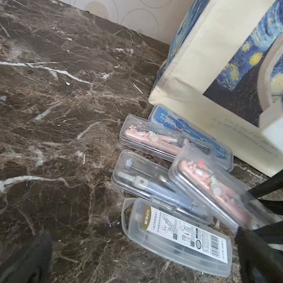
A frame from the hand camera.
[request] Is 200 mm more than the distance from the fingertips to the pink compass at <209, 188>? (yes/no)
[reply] yes
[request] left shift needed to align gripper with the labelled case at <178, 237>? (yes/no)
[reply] no
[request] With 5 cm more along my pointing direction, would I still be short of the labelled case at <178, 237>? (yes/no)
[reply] yes
